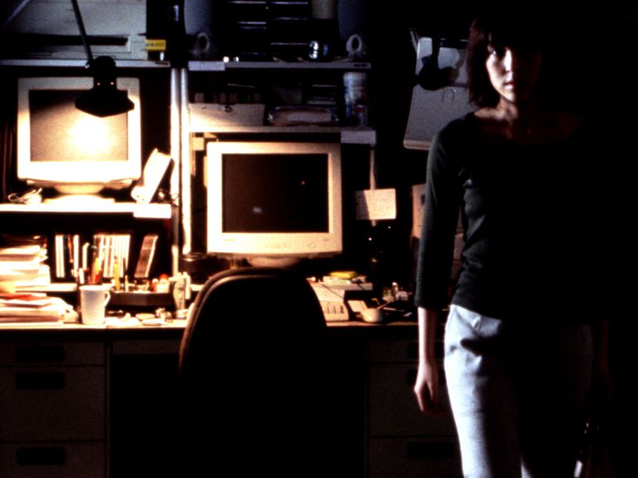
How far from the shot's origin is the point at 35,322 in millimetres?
2878

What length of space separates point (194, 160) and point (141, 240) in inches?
14.3

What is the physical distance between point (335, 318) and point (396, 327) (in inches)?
8.0

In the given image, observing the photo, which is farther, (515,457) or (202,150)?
(202,150)

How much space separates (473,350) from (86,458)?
163cm

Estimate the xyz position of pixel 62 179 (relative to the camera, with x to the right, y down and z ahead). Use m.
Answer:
(-0.91, -0.21, 3.08)

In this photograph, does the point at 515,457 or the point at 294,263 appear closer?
the point at 515,457

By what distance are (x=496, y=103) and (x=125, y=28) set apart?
158 cm

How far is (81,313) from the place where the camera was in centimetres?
291

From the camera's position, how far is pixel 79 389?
9.28 ft

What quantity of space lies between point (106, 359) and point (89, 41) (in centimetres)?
112

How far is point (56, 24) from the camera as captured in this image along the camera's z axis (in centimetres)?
306

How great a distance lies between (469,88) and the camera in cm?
199

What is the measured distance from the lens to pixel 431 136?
327cm

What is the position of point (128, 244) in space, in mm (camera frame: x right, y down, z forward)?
(-701, 21, 3214)

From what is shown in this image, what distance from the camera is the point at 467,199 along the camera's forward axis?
1.80m

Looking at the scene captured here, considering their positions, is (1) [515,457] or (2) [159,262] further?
(2) [159,262]

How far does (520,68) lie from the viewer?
1.78 m

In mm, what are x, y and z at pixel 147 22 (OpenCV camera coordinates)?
(-613, -774, 3098)

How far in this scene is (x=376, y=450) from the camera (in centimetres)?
287

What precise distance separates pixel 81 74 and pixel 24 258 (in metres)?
0.70
